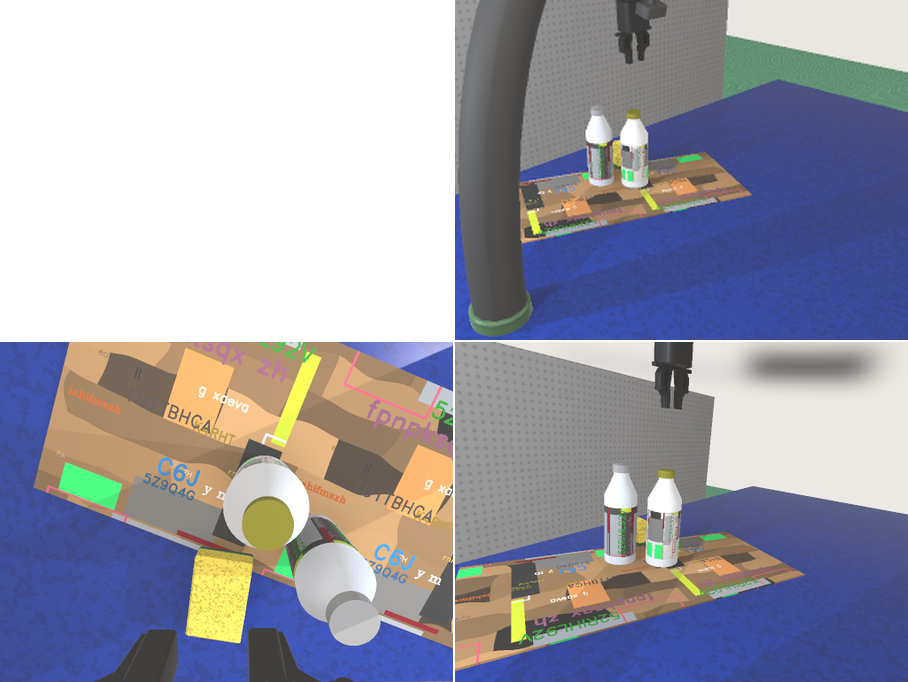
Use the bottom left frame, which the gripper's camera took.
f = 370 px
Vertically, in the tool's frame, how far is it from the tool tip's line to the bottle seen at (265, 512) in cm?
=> 2.2 up
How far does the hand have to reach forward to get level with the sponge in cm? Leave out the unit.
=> 24.4
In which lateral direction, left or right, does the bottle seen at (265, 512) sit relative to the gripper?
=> right
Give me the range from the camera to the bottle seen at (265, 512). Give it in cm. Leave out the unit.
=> 21.0
